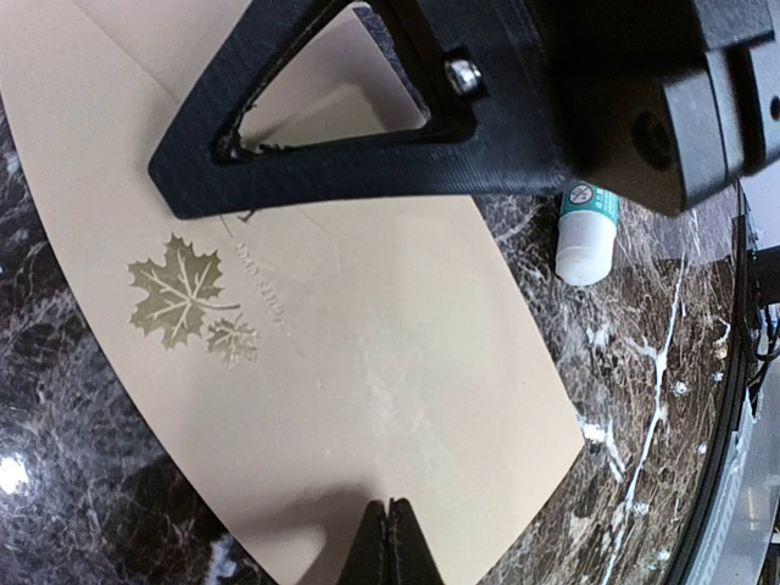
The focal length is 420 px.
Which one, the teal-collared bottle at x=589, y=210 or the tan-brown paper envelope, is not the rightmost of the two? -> The tan-brown paper envelope.
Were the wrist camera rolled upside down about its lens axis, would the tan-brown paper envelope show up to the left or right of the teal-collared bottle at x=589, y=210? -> Right.
